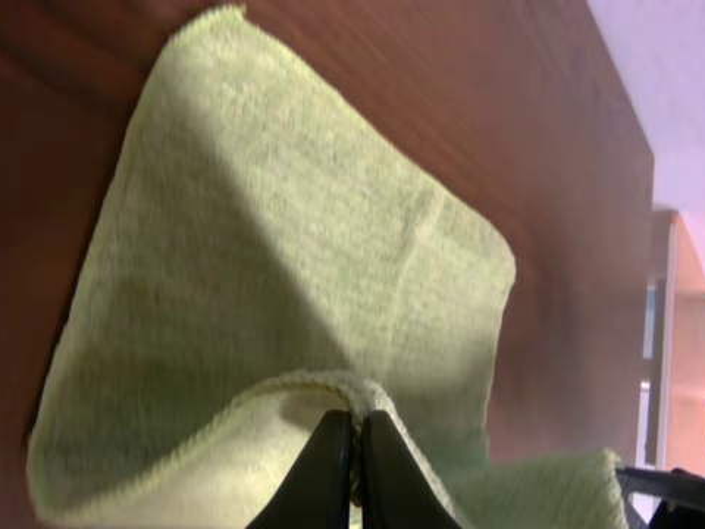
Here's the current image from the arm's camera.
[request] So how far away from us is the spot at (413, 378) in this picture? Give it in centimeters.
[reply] 28.6
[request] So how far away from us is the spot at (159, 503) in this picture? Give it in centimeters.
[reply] 16.3
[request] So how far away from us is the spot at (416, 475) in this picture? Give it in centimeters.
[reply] 6.7
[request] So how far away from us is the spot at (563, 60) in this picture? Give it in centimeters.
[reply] 49.8
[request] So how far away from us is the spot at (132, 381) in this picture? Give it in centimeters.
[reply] 15.5
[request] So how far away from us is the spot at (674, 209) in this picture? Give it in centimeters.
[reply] 119.8
